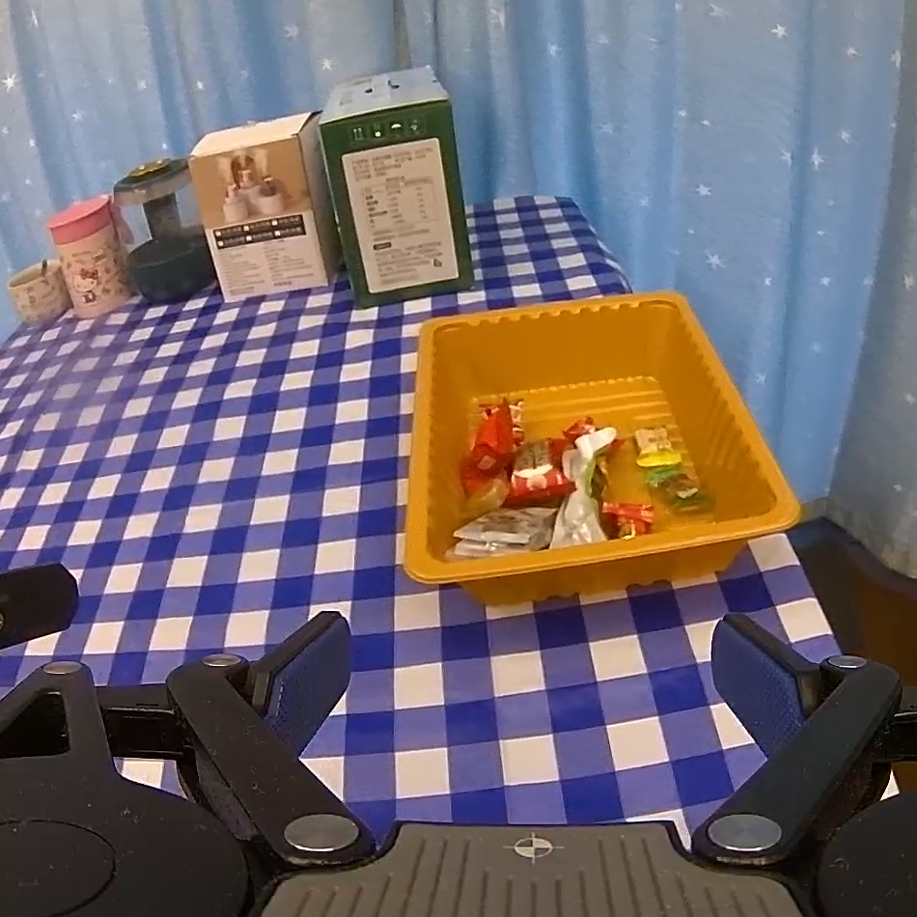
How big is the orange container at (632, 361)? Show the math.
True span ~ 21.2 cm
Edges: (410, 469), (755, 425)
Span in the image = sqrt((755 - 410)**2 + (469 - 425)**2) = 348 px
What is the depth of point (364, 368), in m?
0.636
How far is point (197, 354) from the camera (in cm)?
68.6
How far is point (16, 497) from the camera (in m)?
0.535
